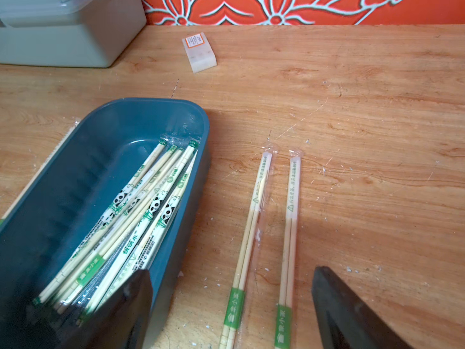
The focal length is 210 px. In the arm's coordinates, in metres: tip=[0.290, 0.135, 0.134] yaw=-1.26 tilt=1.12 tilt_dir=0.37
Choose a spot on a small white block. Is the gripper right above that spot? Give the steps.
Small white block: at (197, 46)
Going straight down, the gripper lands at: (249, 307)
Error right in the image ≈ -0.083 m
Error up in the image ≈ 0.401 m
Image right, in the arm's axes = (cos(yaw), sin(yaw)) = (cos(-1.26), sin(-1.26)) = (0.306, -0.952)
Image up, in the arm's axes = (-sin(yaw), cos(yaw)) = (0.952, 0.306)
Move = error right × image right + error up × image up = -0.083 × (0.306, -0.952) + 0.401 × (0.952, 0.306) = (0.356, 0.202) m
Target = tip + move = (0.290, 0.135) + (0.356, 0.202) = (0.646, 0.337) m
Length of the move = √(0.356² + 0.202²) = 0.409 m
Lined up (within 0.02 m)? 0.409 ≥ 0.02, so no
